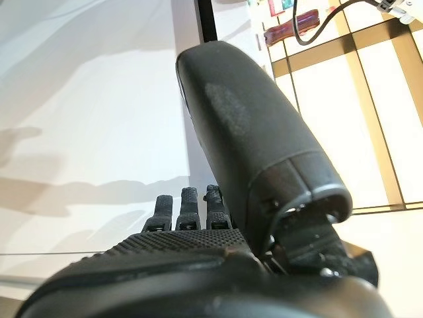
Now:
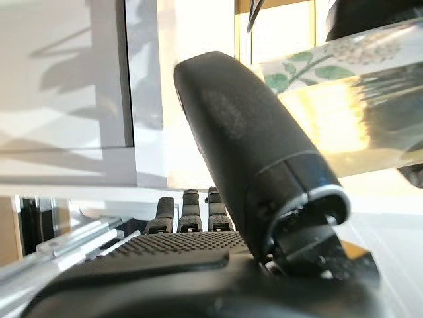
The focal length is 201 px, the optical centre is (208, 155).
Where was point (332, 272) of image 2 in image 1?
on the gripper
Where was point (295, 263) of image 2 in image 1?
on the gripper
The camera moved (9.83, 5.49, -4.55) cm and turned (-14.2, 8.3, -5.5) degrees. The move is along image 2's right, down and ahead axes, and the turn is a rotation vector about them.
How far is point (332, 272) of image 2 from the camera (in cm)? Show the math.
Same point in image 1: it moves with the camera, so can't triangulate
Depth by eye ≈ 5.1 cm
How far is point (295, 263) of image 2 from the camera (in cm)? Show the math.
Same point in image 1: it moves with the camera, so can't triangulate
Depth by eye ≈ 5.1 cm
